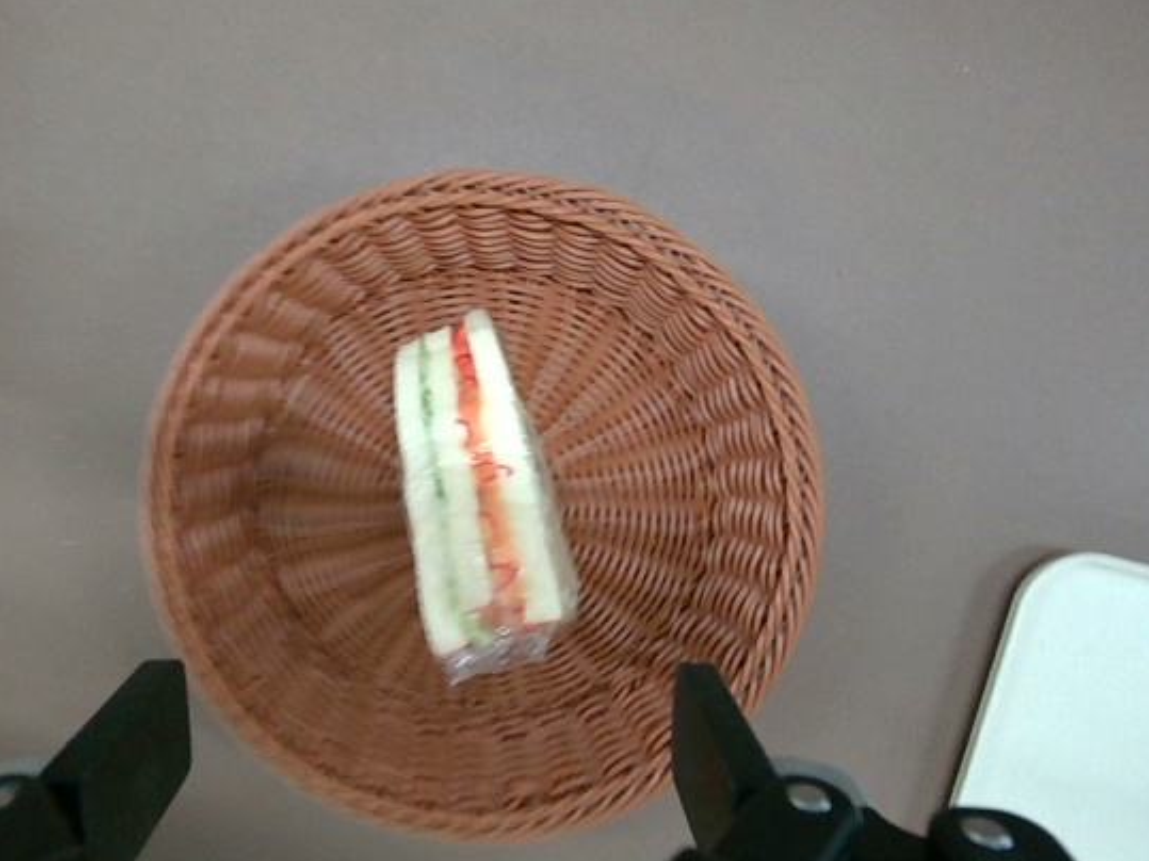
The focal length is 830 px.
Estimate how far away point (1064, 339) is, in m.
0.400
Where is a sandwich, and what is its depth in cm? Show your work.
Location: (480, 506)
Edge pixels: (406, 513), (548, 475)
Apparent span = √((548 − 406)² + (513 − 475)²) = 147 px
Real span ≈ 5.5 cm
Depth = focal length × real span ÷ apparent span = 830 × 5.5 ÷ 147 = 31.1 cm
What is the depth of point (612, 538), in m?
0.391
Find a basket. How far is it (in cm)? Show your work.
Location: (282, 529)
Edge pixels: (234, 728), (730, 279)
Apparent span = √((730 − 234)² + (728 − 279)²) = 669 px
Real span ≈ 28.8 cm
Depth = focal length × real span ÷ apparent span = 830 × 28.8 ÷ 669 = 35.7 cm
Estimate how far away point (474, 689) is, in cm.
40.0
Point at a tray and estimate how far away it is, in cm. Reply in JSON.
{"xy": [1088, 719], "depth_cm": 41.4}
